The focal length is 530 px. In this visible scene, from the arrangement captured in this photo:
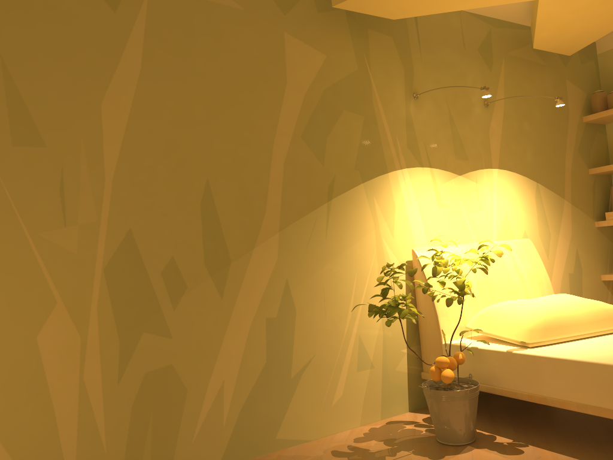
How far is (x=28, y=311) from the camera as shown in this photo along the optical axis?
6.63ft

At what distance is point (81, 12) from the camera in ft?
7.28

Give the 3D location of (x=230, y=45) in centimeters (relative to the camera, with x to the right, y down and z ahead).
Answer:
(-37, -89, 256)

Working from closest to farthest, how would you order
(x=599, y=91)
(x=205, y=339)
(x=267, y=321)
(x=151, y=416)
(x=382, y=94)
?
(x=151, y=416) < (x=205, y=339) < (x=267, y=321) < (x=382, y=94) < (x=599, y=91)

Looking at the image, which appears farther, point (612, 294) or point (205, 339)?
point (612, 294)

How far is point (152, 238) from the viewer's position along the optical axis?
2.28 m

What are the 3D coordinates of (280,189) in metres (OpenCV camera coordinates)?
(-0.13, -0.20, 2.63)

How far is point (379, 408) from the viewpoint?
282cm

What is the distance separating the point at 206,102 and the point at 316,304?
3.66 feet

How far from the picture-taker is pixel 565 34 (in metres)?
3.35

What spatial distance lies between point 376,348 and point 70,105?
6.19ft

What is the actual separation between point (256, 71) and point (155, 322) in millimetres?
1291

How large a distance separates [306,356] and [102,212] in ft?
3.84

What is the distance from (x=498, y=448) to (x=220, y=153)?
180 cm

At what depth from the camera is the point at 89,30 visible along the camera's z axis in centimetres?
223

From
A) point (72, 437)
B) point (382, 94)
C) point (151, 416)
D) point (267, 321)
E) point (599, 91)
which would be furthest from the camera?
point (599, 91)

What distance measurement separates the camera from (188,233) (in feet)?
7.77

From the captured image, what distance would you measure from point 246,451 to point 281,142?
1.47 m

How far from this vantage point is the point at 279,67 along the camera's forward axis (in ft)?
8.82

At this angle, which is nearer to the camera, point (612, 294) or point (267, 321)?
point (267, 321)

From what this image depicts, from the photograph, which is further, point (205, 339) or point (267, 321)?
point (267, 321)

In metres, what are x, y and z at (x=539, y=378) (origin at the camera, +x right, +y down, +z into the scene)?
(1.01, 0.65, 2.31)

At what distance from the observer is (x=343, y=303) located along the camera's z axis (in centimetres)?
276
